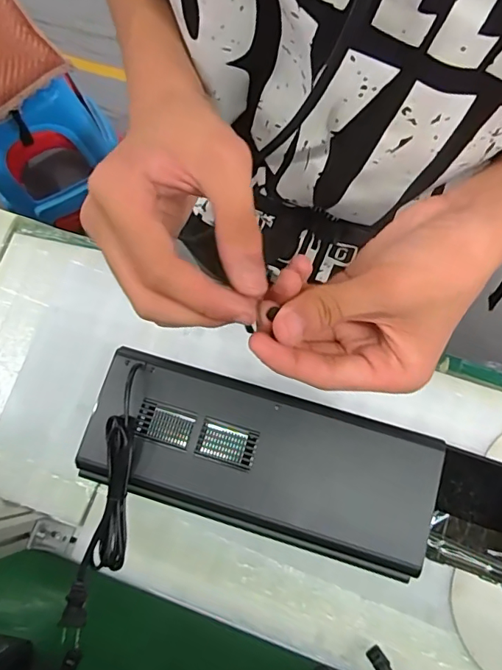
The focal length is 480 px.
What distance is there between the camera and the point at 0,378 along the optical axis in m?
0.709

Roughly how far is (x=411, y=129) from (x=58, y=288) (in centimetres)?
62.6

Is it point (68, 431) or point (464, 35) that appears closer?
point (464, 35)

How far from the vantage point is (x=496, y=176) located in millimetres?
254

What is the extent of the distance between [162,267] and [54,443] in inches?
22.56

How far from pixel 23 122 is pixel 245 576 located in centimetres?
109.8

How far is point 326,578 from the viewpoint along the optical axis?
0.618 m

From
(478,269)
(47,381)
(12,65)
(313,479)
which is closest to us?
(478,269)

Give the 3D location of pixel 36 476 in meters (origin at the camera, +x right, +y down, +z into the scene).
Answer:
(-0.297, 0.196, 0.668)

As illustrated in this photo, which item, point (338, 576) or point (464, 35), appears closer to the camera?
point (464, 35)

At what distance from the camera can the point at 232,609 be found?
60.7cm

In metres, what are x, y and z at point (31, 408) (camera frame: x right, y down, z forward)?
(-0.319, 0.106, 0.700)

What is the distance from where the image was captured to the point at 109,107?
1.658 meters

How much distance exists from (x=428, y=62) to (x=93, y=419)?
1.397 feet

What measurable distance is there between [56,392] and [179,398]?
0.294 meters

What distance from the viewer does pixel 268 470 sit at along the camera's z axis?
47.6 centimetres

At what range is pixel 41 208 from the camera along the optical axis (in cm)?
138.1

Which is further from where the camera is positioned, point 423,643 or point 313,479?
point 423,643

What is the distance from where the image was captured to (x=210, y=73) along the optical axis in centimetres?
27.1

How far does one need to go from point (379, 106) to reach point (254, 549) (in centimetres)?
57.0

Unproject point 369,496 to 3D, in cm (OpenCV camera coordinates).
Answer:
(11.4, 15.4, 46.1)

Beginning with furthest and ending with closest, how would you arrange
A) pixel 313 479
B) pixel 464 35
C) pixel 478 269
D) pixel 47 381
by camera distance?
pixel 47 381 → pixel 313 479 → pixel 478 269 → pixel 464 35

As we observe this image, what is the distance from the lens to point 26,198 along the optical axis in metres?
1.339
